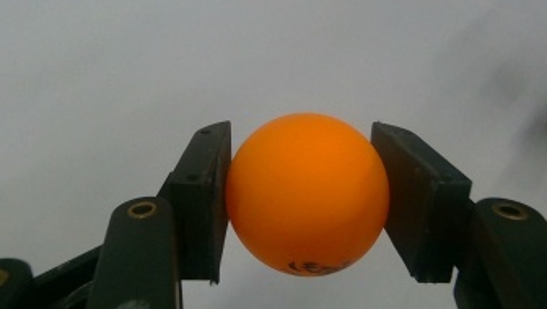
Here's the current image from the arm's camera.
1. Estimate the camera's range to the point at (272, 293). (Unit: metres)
It's about 0.191 meters away.
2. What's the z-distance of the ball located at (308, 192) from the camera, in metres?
0.080 meters from the camera.
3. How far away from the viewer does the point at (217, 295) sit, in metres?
About 0.184 meters.
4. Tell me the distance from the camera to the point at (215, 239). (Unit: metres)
0.081 meters or so.
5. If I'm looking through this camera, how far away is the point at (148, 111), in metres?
Depth: 0.218 meters.
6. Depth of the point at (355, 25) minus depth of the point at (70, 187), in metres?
0.106 meters more distance.
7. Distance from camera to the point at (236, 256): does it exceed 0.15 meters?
Yes
